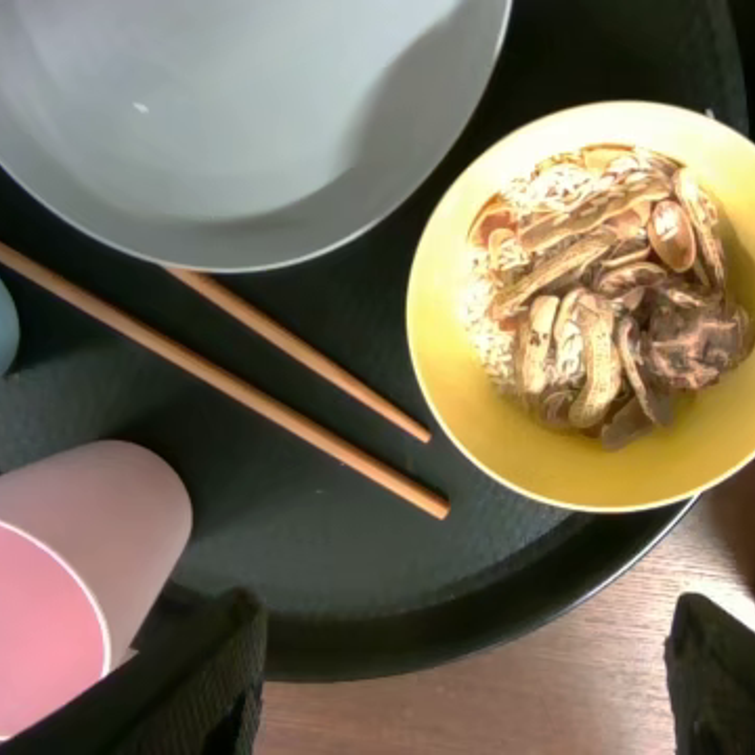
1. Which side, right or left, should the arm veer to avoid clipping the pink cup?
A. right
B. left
A. right
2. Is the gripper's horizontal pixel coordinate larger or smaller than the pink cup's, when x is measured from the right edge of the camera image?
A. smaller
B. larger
A. smaller
